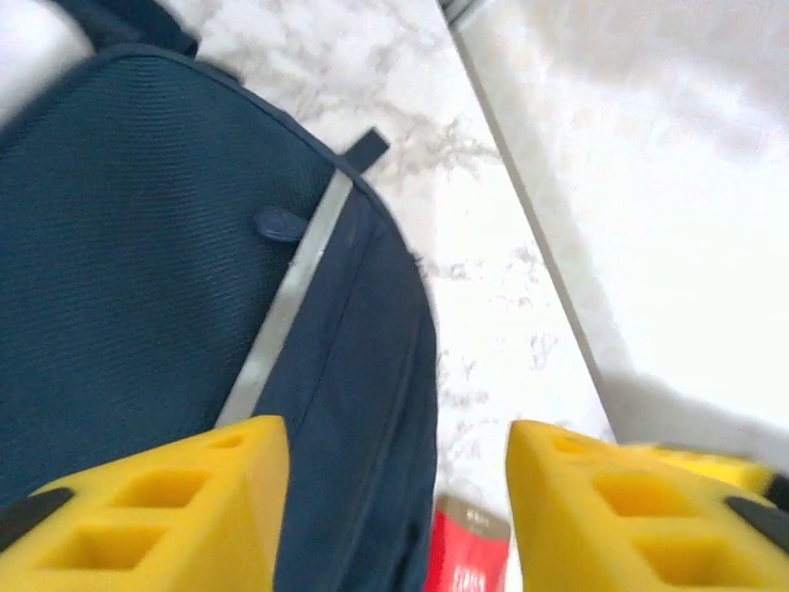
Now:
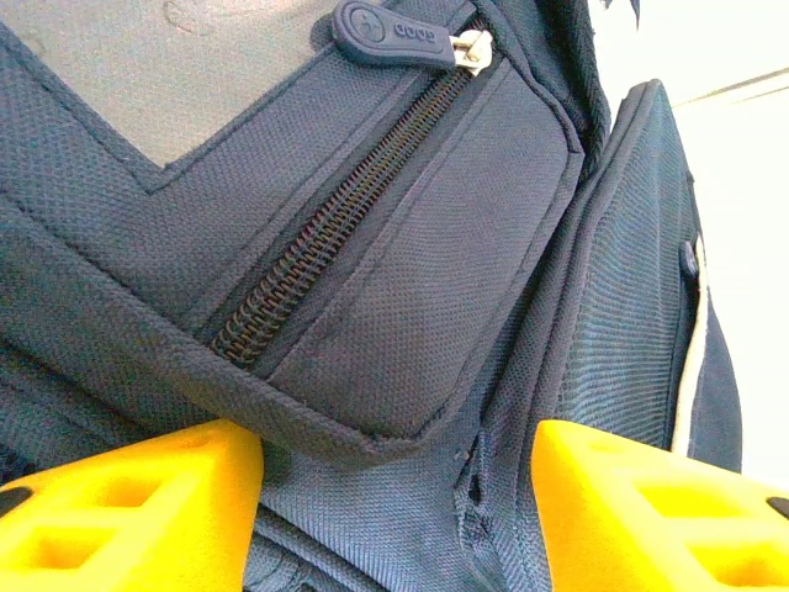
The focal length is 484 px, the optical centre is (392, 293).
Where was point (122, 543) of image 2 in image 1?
on the gripper
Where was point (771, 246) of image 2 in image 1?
[602, 98]
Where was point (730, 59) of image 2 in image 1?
out of view
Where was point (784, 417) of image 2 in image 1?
[677, 271]
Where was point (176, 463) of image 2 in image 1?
on the gripper
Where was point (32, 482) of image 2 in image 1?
on the gripper
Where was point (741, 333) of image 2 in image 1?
[610, 201]
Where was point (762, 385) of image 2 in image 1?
[647, 246]
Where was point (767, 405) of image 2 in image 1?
[658, 265]
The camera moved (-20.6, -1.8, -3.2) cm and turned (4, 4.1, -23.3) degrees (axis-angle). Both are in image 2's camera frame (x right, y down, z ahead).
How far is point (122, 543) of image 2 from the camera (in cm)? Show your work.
Same point in image 1: it moves with the camera, so can't triangulate
Estimated depth ~ 5.4 cm
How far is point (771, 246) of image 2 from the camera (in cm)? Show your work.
Same point in image 1: (602, 98)
Lens distortion: small
Without the rotation = (602, 98) rotated by (-4, -4.1, 23.3) degrees = (609, 227)
Disparity in x = 609 - 771 = -162 px
Pixels from centre = 609 - 392 = 217 px
Depth = (focal length * move right - pixels from centre * move ahead) / disparity = (484 * (-20.6) - 217 * (-3.2)) / (-162) = (-9970.4 - (-694.4)) / (-162) = -9276 / (-162) = 57.3 cm
